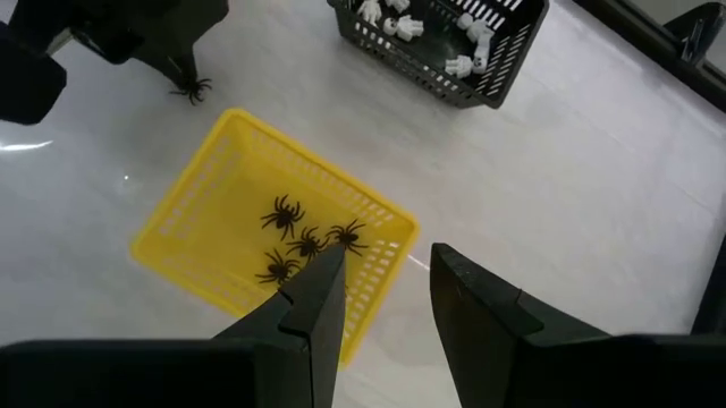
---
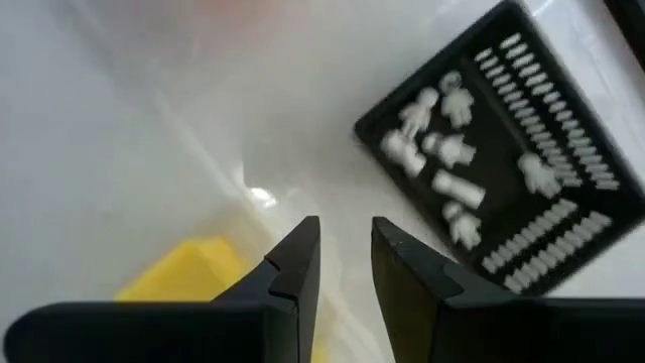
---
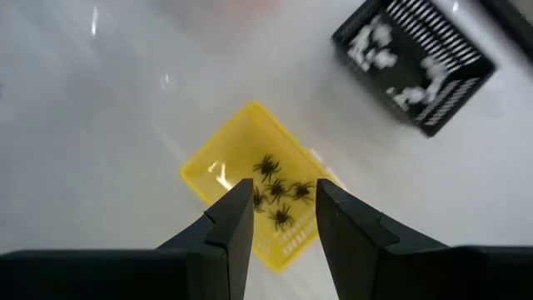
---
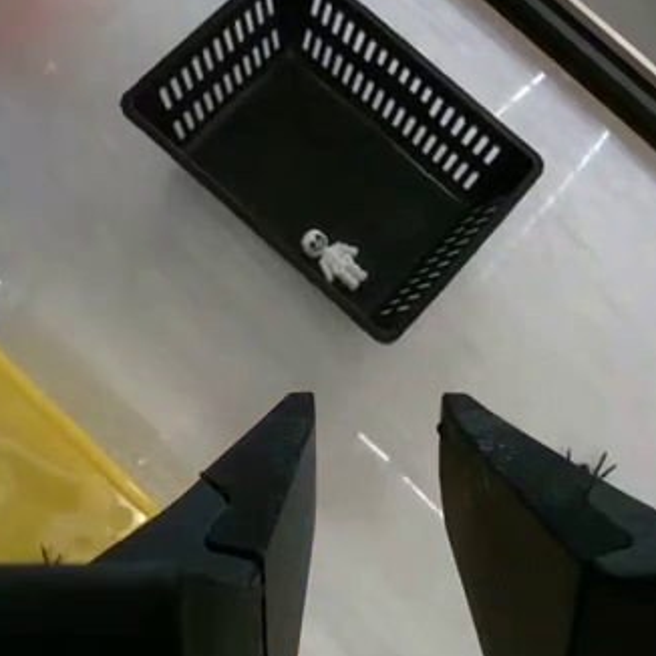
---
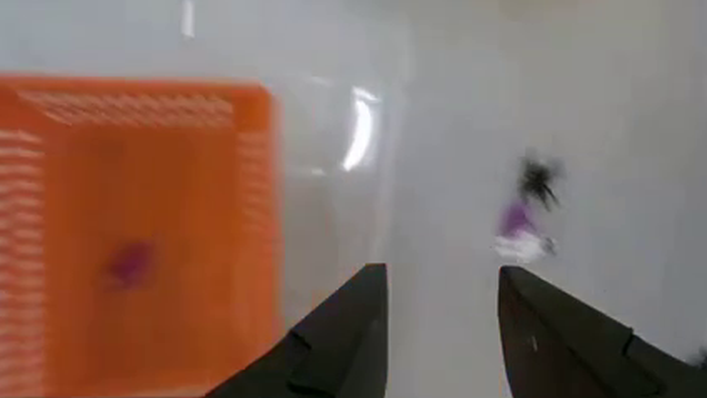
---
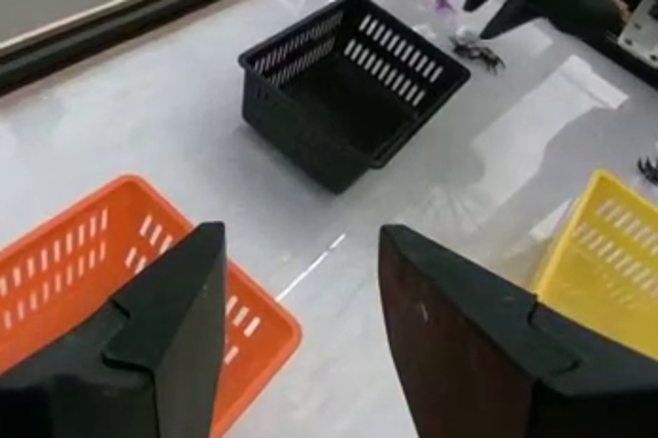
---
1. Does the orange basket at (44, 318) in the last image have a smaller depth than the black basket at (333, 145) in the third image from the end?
Yes.
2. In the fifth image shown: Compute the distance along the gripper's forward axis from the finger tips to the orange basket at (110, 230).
0.137 m.
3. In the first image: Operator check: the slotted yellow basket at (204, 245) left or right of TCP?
Left.
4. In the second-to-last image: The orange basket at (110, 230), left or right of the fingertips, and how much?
Left by 0.146 m.
